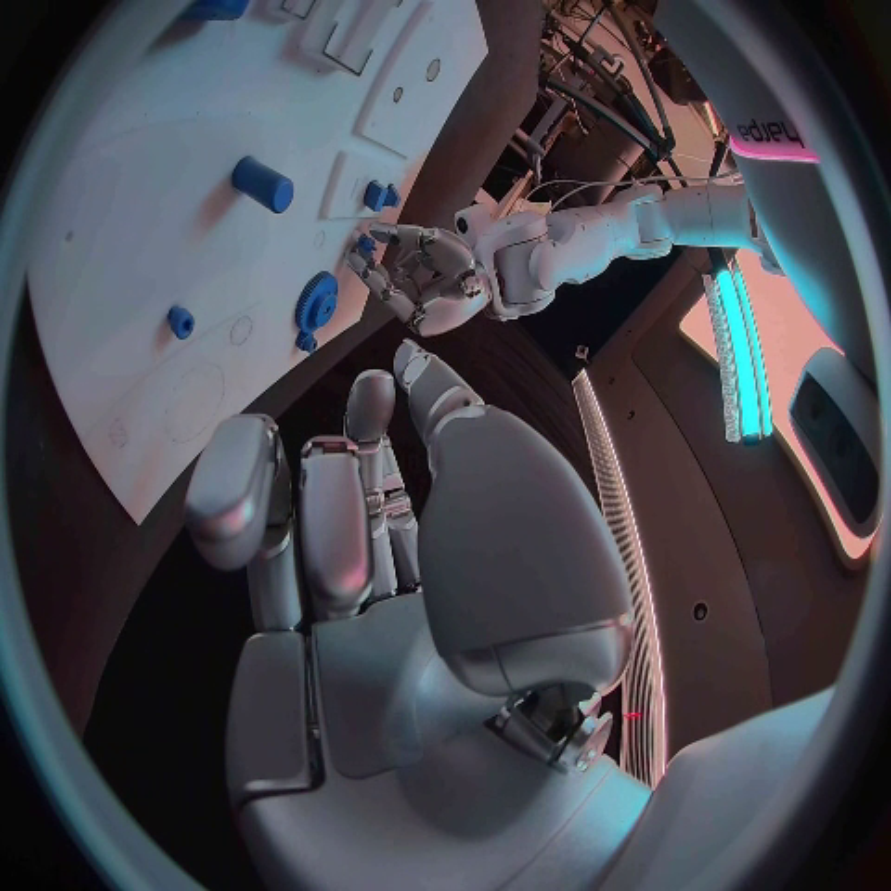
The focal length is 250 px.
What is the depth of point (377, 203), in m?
0.203
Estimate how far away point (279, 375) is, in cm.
26.7
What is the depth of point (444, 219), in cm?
50.2
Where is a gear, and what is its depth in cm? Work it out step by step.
Location: (316, 303)
Endpoints: (297, 343), (331, 275)
Span in the image = sqrt((331 - 297)^2 + (343 - 275)^2) = 76 px
Actual span: about 7.5 cm
Depth = focal length * actual span / span in the image = 250 * 7.5 / 76 = 24.7 cm
